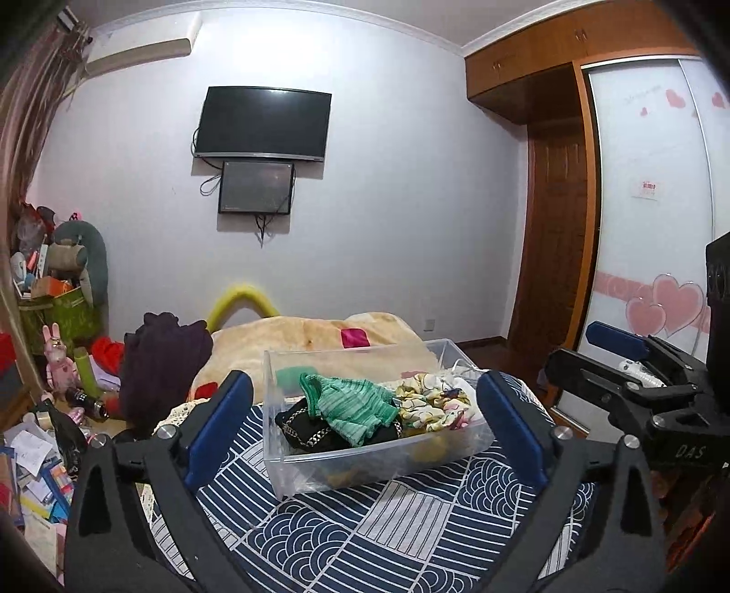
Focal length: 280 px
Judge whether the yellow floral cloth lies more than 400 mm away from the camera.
nope
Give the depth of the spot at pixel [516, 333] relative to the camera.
2175 mm
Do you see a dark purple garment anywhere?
yep
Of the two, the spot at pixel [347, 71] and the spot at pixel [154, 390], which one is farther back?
the spot at pixel [347, 71]
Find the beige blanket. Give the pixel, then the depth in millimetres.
[310, 332], 821 mm
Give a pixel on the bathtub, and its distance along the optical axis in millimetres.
can't see any bathtub
